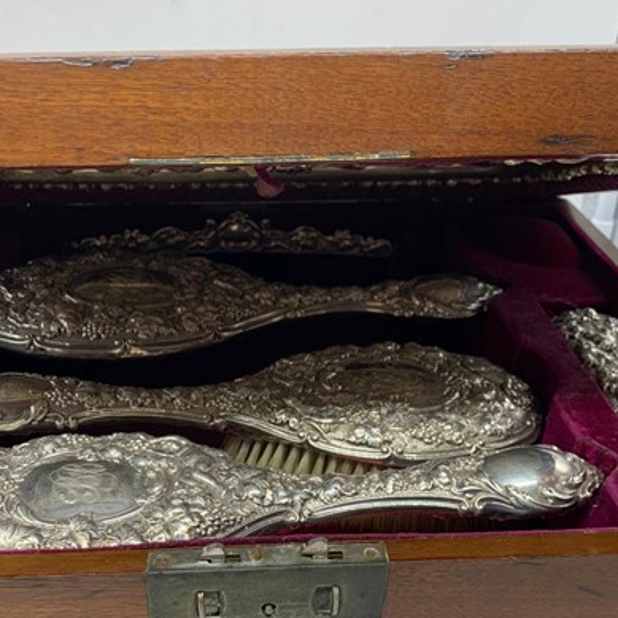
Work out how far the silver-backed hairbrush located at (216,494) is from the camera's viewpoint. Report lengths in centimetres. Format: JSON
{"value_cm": 47.1}
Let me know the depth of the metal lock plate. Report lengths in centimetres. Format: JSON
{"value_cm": 41.2}
